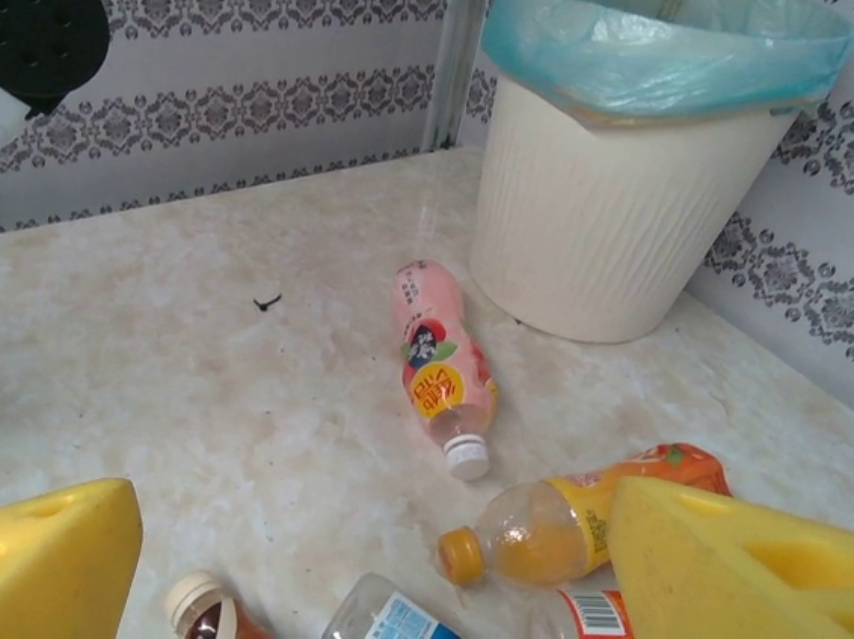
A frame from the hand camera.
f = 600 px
Q1. Is the brown bottle at (201, 609)'s pixel column index in the image lower than the orange bottle at (540, 534)'s?
a: no b: yes
A1. b: yes

Q2. Ranked by vertical place in the image, with rank 1 nearest the top edge, which of the brown bottle at (201, 609) or the pink bottle at (453, 394) has the lower-numbered rank?
a: the brown bottle b: the pink bottle
A2. b: the pink bottle

Q3. If a vertical line swept across the image from right to left, which would it hit last: the brown bottle at (201, 609) or the pink bottle at (453, 394)?
a: the pink bottle b: the brown bottle
A3. b: the brown bottle

Q4. If you push the pink bottle at (453, 394) sideways from its right side, as seen from the camera, does it move toward the gripper or away from the gripper?
a: toward the gripper b: away from the gripper
A4. a: toward the gripper

